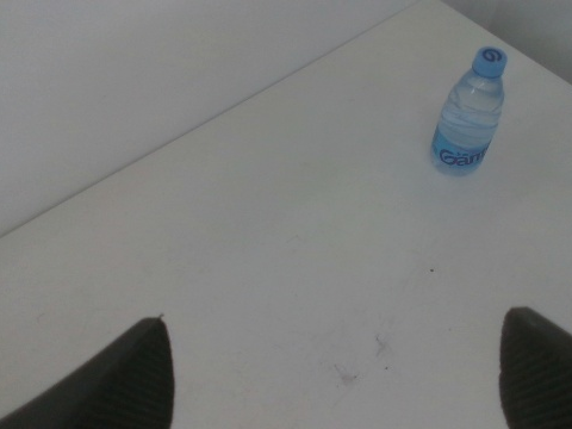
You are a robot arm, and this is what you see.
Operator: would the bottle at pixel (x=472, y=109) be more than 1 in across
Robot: Yep.
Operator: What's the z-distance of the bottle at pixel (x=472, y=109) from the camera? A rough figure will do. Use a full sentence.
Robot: The distance from the camera to the bottle at pixel (x=472, y=109) is 56 cm.
